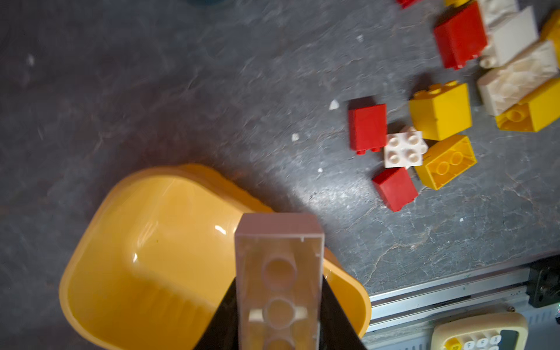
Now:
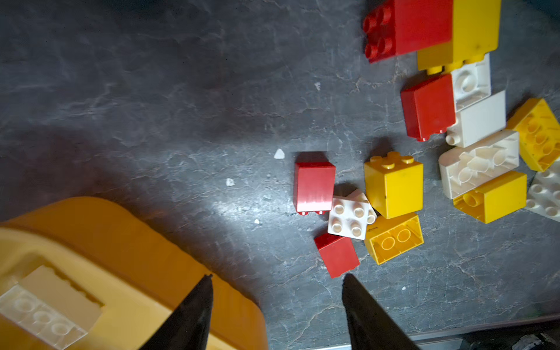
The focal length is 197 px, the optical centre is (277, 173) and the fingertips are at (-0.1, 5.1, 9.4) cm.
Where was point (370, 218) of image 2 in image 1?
[423, 148]
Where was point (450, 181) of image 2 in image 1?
[493, 99]
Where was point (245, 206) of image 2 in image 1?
[309, 157]
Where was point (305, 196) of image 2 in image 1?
[361, 136]
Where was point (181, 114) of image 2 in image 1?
[252, 84]
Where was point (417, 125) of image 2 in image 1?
[453, 54]
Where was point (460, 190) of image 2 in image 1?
[504, 106]
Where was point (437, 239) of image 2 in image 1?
[487, 164]
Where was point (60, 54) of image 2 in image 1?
[162, 52]
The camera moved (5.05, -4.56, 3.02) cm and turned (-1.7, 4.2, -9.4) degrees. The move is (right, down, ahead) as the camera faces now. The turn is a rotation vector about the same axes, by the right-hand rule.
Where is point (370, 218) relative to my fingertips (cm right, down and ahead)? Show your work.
Match in image 1: (423, 148)
Lens distortion: small, but non-square pixels can throw off triangulation
Estimated depth ≈ 18.4 cm
Right of the camera ≈ 8.7 cm
Down from the camera ≈ 3.9 cm
From the fingertips = (right, down, depth) − fingertips = (8.7, 3.9, 18.4) − (-0.1, 5.1, 9.4) = (8.8, -1.2, 9.0) cm
Would the fingertips close on that exact spot? no
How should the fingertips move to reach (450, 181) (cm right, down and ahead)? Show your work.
Match in image 1: (493, 99)
Lens distortion: small, but non-square pixels can throw off triangulation
Estimated depth ≈ 17.4 cm
Right of the camera = (x − centre x) × depth / focal length = (450 − 277) × 17.4 / 197 = 15.3 cm
Down from the camera = (y − centre y) × depth / focal length = (181 − 173) × 17.4 / 197 = 0.7 cm
From the fingertips = (right, down, depth) − fingertips = (15.3, 0.7, 17.4) − (-0.1, 5.1, 9.4) = (15.4, -4.4, 8.0) cm
Would the fingertips close on that exact spot? no
